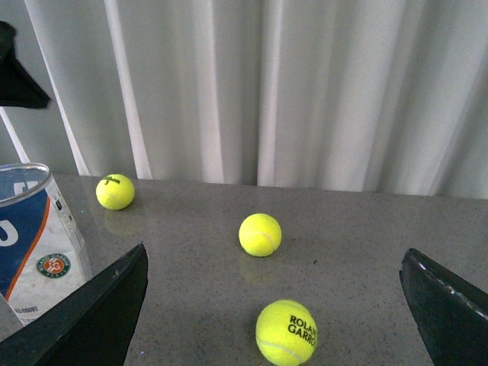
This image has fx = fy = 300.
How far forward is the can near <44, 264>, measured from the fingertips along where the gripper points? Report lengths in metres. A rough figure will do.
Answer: 0.12 metres forward.
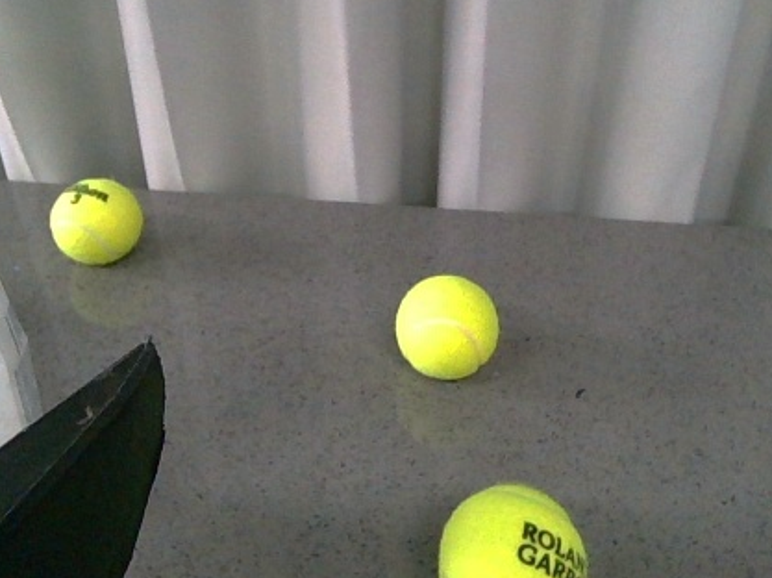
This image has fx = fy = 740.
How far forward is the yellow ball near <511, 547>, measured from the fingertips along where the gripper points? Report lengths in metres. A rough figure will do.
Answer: 0.12 metres forward.
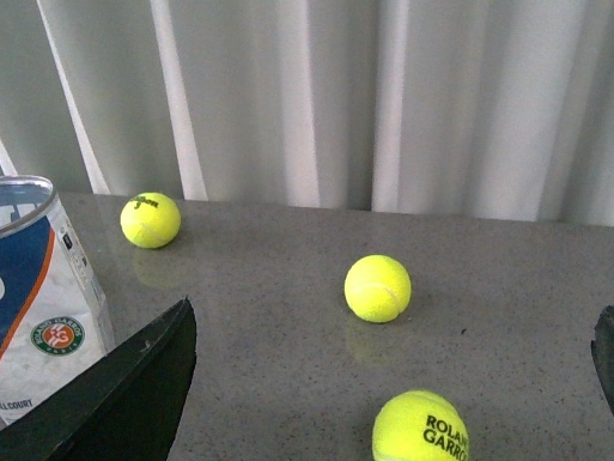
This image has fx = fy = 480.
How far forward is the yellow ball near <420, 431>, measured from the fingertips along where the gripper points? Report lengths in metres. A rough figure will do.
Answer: 0.12 metres forward.
